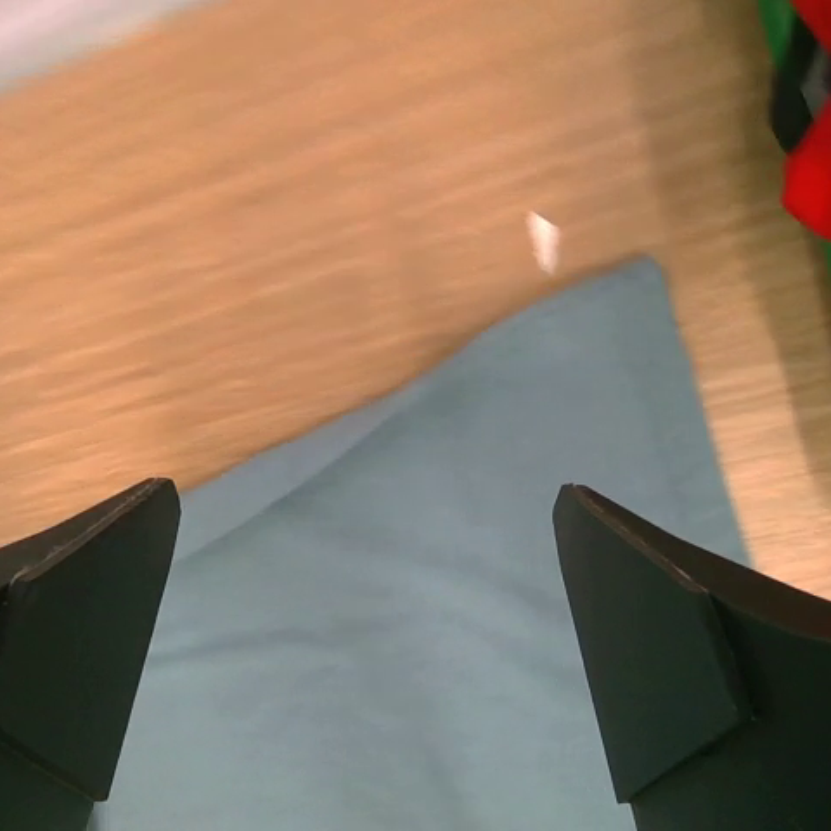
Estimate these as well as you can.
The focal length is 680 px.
> Tapping the small white scrap @ (541, 232) on its left edge sends it which way, away from the centre or toward the centre of the image?
away from the centre
> If the small white scrap @ (541, 232) is the target, is a leftward correction in the camera view the wrong move?
yes
